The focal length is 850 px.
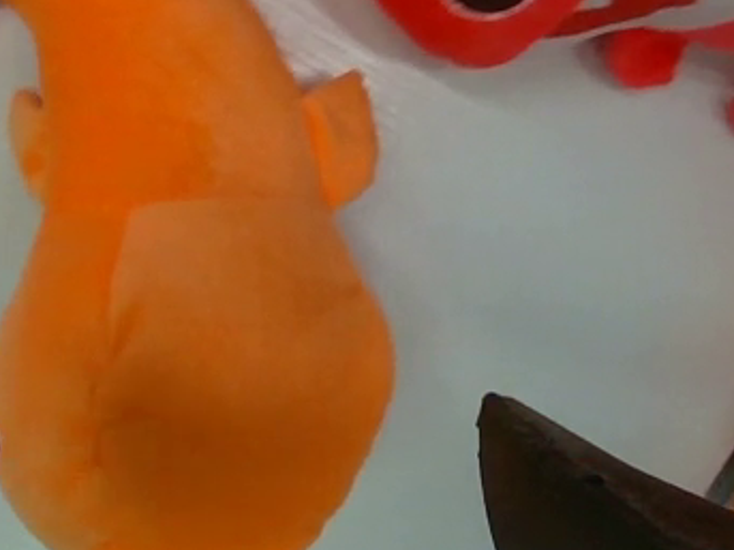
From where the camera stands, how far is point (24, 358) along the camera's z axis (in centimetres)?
19.9

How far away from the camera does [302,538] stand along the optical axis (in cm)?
22.2

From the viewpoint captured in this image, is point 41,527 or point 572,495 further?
point 41,527

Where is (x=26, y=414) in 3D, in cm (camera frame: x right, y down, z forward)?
(-8.3, 3.4, 19.6)

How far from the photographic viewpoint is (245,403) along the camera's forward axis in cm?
20.1

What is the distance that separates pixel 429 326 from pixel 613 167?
0.085 metres

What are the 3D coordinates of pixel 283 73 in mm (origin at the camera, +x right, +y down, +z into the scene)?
(-23, -55, 232)

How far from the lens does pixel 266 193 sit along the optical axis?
21.7cm

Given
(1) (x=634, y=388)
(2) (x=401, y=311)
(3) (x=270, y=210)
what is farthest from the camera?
(1) (x=634, y=388)

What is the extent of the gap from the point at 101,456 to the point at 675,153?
22.7 cm

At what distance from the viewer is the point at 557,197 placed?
0.309 m

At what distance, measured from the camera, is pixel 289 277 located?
21.1cm

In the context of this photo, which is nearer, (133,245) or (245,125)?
(133,245)

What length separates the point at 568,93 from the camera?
0.986 feet

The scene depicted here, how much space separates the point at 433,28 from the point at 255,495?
0.431 ft

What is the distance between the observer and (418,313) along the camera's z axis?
0.306m

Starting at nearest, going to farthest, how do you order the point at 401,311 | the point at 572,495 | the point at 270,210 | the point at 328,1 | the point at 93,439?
the point at 572,495
the point at 93,439
the point at 270,210
the point at 328,1
the point at 401,311

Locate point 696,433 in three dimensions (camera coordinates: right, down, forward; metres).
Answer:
(0.128, 0.062, 0.346)

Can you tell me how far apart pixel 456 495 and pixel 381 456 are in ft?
0.115

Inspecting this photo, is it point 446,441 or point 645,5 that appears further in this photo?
point 446,441

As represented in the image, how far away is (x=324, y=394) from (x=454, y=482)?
13.1 cm

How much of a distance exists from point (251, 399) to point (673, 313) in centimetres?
19.2

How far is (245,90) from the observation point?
0.717ft
